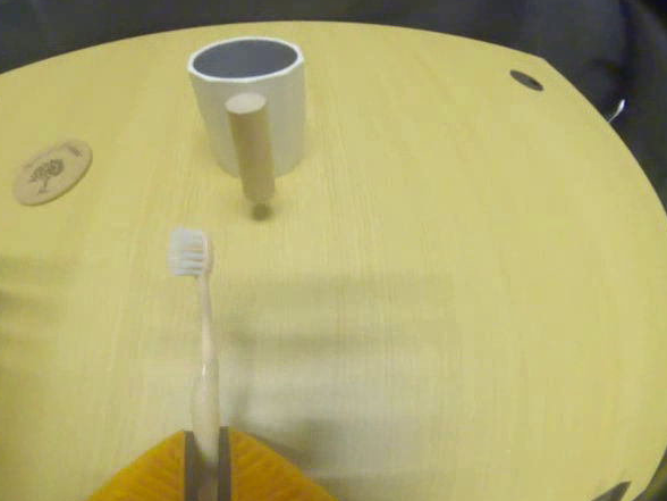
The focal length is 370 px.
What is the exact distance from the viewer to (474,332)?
22.9 centimetres

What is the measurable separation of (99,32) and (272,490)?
75.5cm

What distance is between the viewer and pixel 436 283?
0.804ft

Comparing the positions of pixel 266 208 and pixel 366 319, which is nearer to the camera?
pixel 366 319

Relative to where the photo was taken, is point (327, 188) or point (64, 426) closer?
point (64, 426)

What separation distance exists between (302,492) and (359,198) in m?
0.23

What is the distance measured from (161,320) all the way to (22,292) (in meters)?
0.12

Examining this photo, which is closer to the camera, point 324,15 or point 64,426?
point 64,426

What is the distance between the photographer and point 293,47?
222 millimetres

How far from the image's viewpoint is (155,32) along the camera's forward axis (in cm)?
48.1

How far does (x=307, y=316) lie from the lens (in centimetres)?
22.2

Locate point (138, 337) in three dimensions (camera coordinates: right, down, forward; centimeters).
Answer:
(-11.8, 6.3, 19.7)

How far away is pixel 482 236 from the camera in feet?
0.89

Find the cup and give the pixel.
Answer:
(246,100)

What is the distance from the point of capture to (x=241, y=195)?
26.9 centimetres

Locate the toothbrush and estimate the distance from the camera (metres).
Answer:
(209, 391), 0.132 metres

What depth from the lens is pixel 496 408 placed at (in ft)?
0.66

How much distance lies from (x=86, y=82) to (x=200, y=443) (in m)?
0.50

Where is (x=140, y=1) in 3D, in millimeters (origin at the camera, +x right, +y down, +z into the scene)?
(-266, -494, 419)
